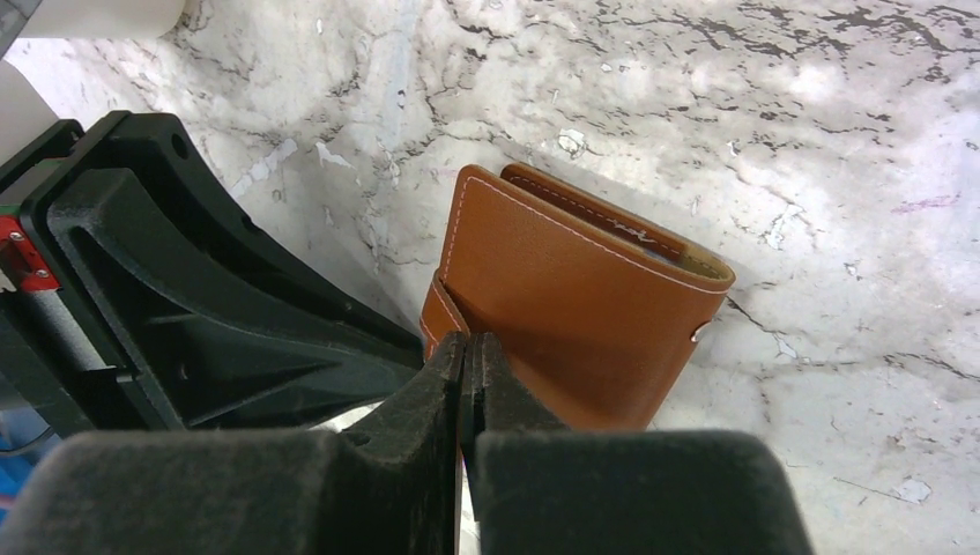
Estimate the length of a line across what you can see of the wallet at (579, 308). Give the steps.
Actual span ≈ 7.8 cm
Edges: (444, 243), (685, 360)
Apparent span = √((685 − 444)² + (360 − 243)²) = 268 px
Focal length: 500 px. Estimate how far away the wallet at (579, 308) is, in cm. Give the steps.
Depth = focal length × actual span ÷ apparent span = 500 × 7.8 ÷ 268 = 14.6 cm
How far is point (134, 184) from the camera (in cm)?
12.2
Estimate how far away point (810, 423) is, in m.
0.138
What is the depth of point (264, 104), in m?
0.199
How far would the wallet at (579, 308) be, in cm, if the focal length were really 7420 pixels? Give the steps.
Depth = focal length × actual span ÷ apparent span = 7420 × 7.8 ÷ 268 = 216.0 cm
